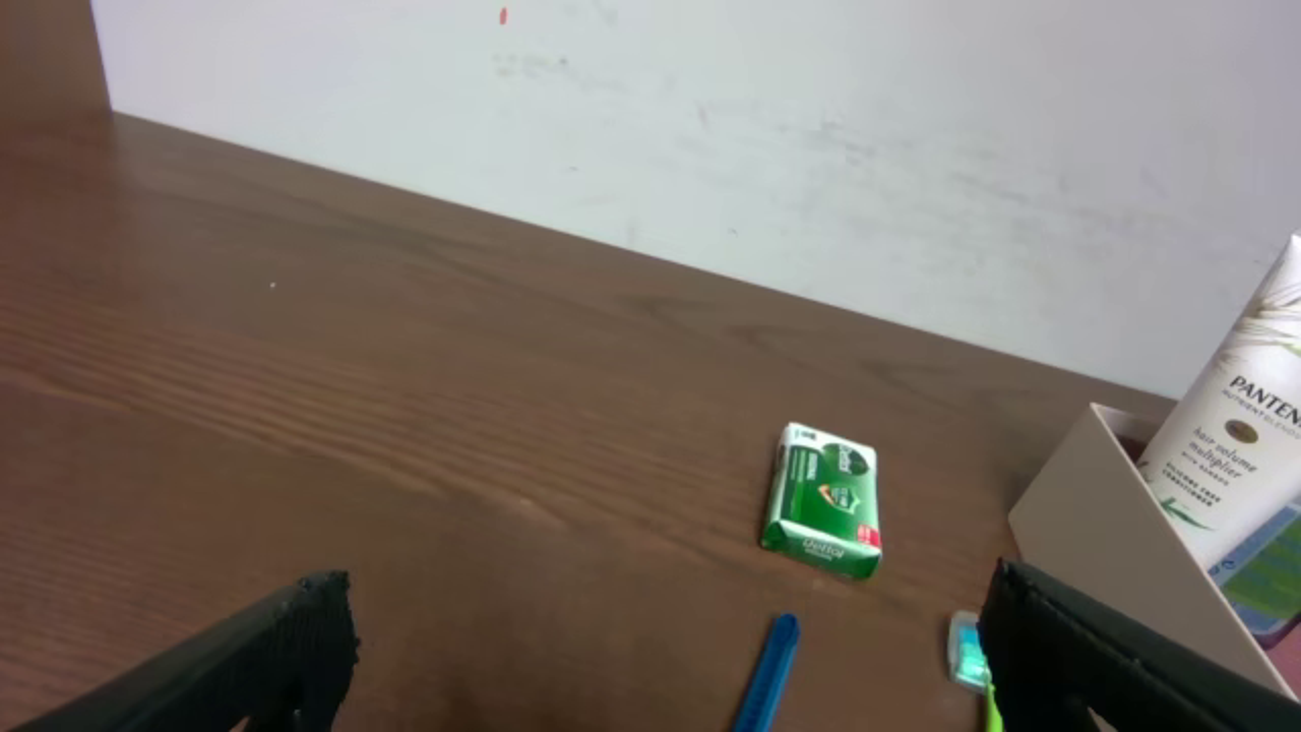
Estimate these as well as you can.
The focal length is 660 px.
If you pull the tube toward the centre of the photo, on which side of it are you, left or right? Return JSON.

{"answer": "left"}

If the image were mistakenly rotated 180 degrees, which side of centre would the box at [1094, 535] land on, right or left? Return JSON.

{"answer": "left"}

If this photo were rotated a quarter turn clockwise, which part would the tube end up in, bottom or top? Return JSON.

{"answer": "bottom"}

